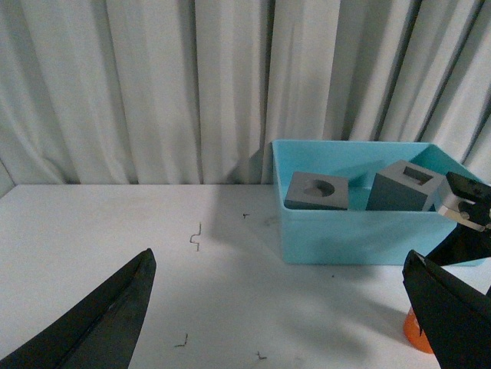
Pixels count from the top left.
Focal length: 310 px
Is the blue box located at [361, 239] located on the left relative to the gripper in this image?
No
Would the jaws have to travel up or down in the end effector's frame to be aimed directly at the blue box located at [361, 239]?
Down.
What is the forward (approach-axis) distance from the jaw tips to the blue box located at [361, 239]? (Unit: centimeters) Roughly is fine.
Approximately 25 cm.
